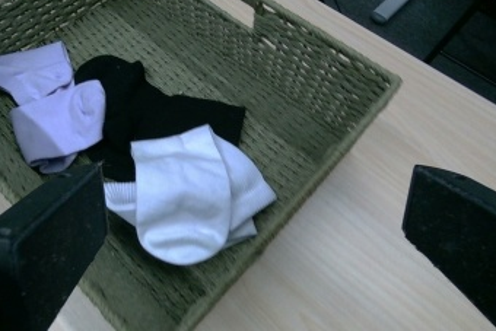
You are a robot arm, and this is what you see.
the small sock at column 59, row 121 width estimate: 3.5 in
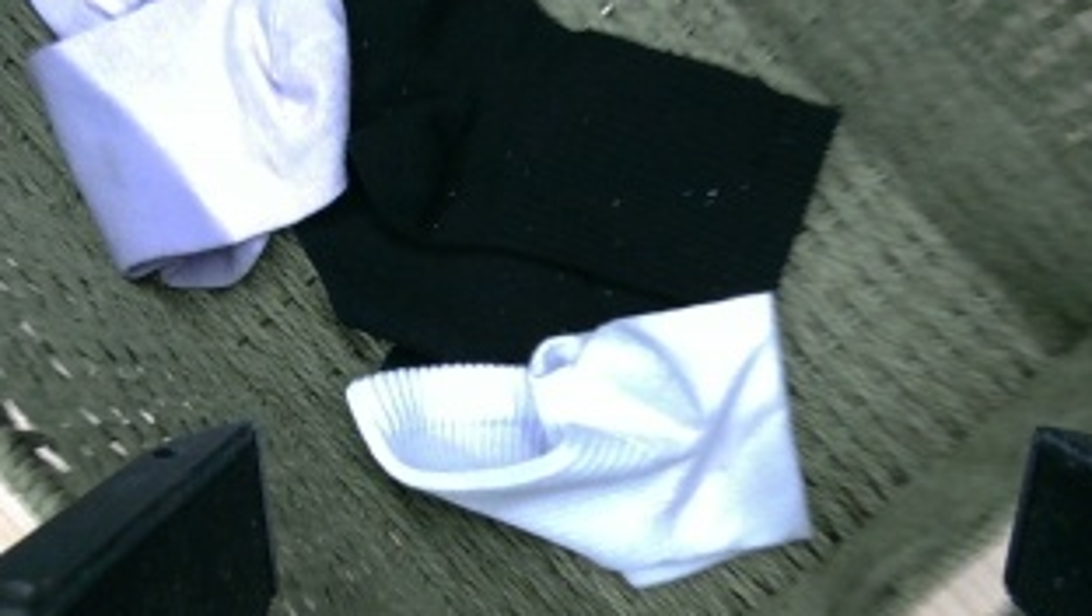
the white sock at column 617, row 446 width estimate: 2.9 in
